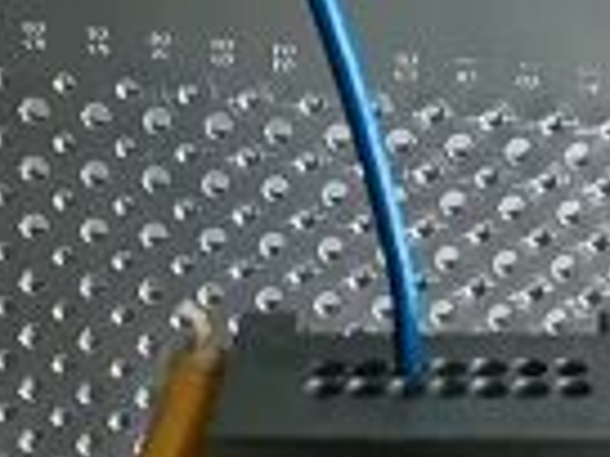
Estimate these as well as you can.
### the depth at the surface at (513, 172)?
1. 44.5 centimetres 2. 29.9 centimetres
1

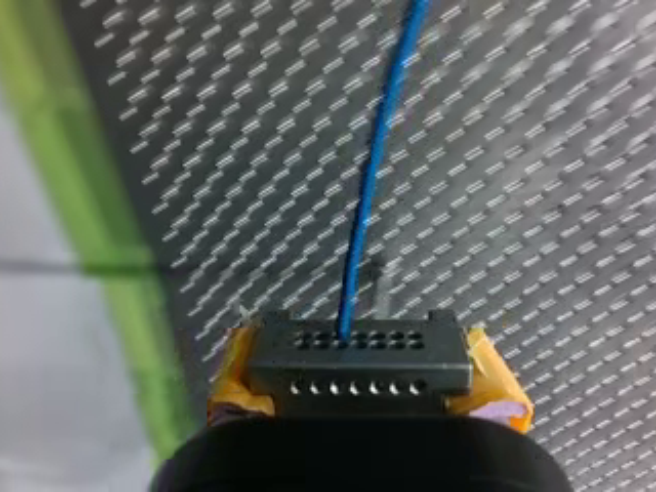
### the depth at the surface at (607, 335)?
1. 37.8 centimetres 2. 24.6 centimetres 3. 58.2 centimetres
1

